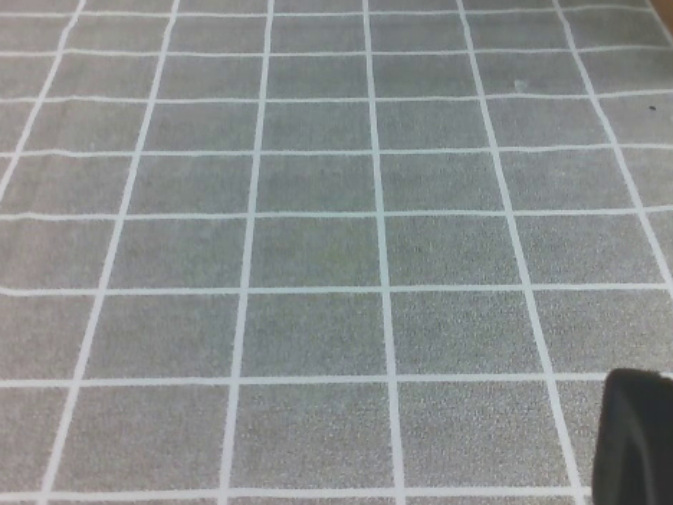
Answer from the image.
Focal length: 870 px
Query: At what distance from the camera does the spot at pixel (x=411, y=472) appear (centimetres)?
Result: About 25 centimetres from the camera.
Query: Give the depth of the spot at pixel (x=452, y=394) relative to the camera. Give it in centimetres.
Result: I'd estimate 27 centimetres.
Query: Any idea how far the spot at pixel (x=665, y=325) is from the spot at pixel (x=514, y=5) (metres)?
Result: 0.22 metres or so.
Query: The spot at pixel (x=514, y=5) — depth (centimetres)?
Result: Somewhere near 45 centimetres.
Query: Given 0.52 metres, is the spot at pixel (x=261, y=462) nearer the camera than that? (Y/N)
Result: Y.
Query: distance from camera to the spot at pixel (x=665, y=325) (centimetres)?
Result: Approximately 29 centimetres.
